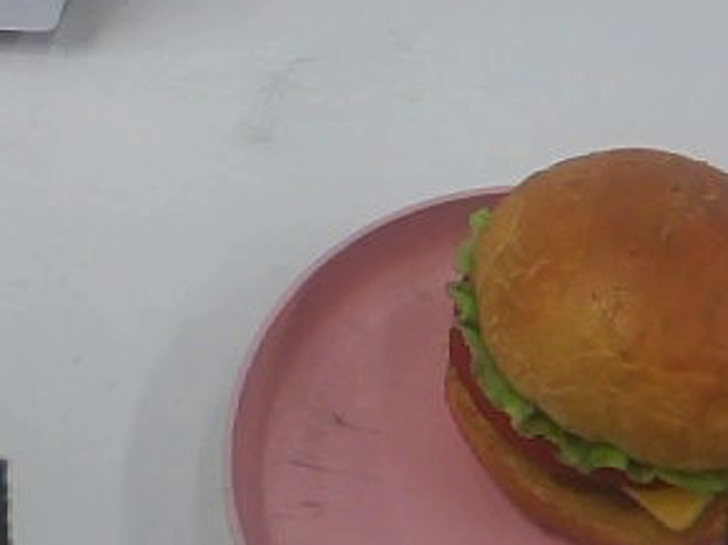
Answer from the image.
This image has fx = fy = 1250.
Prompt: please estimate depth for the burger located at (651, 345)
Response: It's 319 millimetres away.

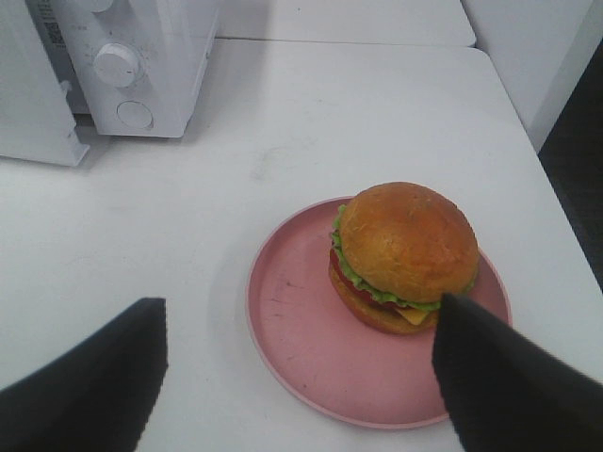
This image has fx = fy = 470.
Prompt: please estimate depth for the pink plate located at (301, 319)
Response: It's 386 millimetres away.

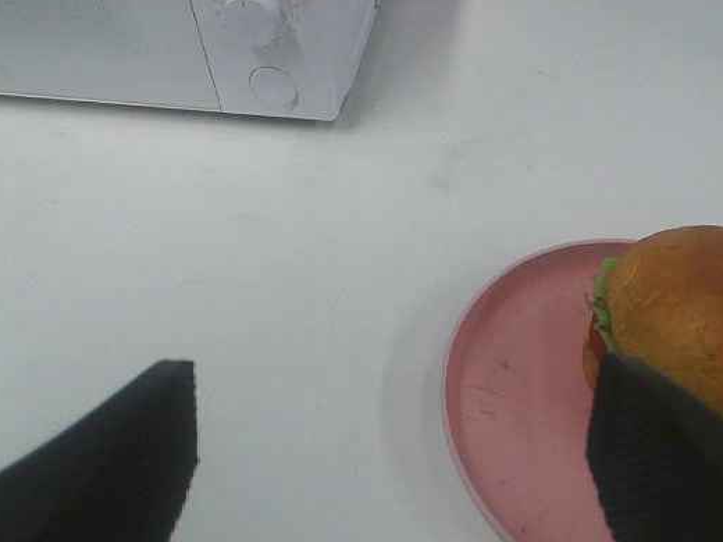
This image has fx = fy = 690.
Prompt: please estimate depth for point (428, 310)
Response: It's 433 millimetres away.

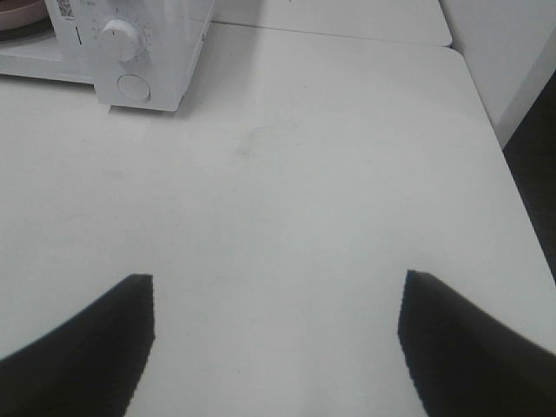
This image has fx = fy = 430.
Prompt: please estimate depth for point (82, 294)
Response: It's 378 millimetres away.

